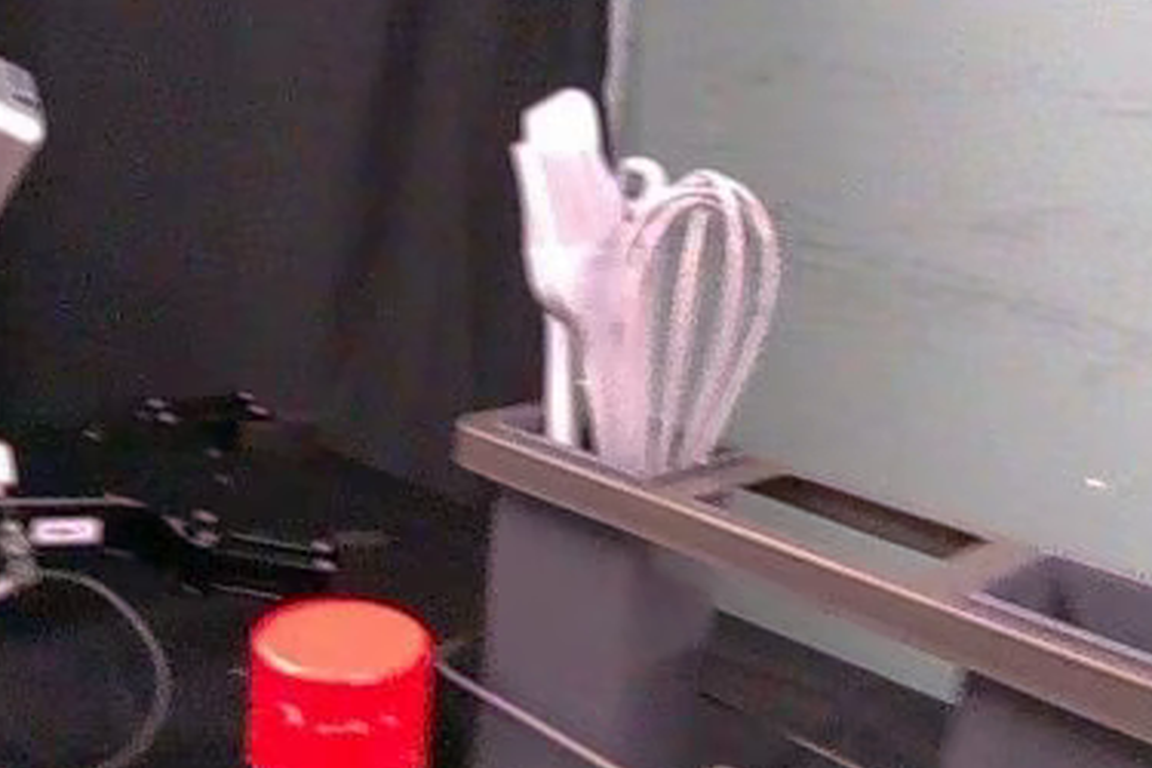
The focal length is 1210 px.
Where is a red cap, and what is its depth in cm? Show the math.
Position in the image: (345, 668)
Edge pixels: (250, 698), (428, 698)
Span in the image = 428 − 250 = 178 px
True span ≈ 2.8 cm
Distance from the camera = focal length × true span ÷ span in the image = 1210 × 2.8 ÷ 178 = 19.0 cm
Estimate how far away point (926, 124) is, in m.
0.83
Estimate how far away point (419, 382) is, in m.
1.02
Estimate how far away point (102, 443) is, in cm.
44.0
